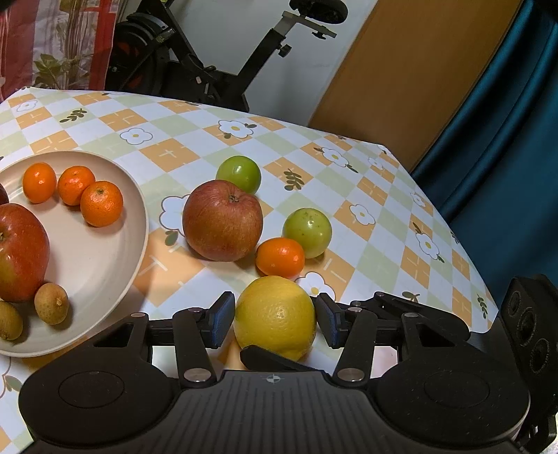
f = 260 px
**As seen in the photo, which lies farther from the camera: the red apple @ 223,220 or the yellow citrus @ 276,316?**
The red apple sits farther back.

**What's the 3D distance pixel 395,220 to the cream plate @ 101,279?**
Somewhere around 39.2 cm.

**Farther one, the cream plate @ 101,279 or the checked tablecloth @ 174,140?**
Probably the checked tablecloth.

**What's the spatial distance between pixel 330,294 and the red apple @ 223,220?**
It's about 12.5 cm.

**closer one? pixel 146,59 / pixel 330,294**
That's pixel 330,294.

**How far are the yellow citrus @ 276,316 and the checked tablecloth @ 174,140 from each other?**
~26.6 cm

